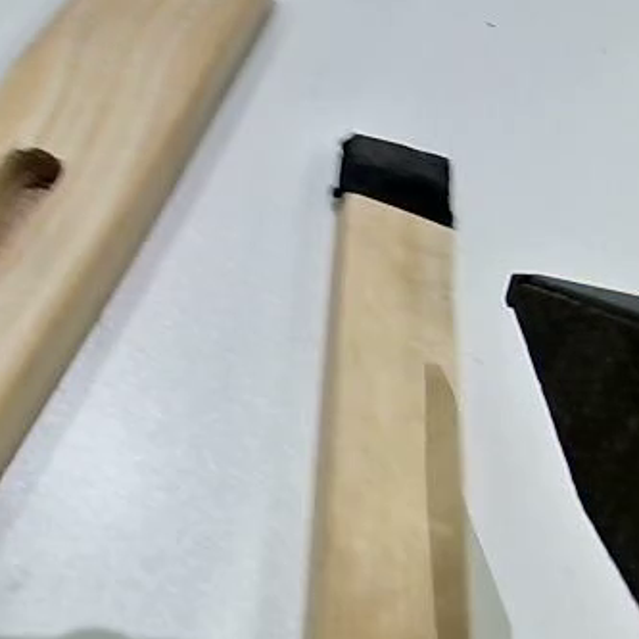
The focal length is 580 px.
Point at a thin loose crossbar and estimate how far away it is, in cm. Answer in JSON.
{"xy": [392, 327], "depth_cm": 11.8}
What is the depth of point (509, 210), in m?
0.15
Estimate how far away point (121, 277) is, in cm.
12.3
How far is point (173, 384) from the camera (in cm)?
11.3
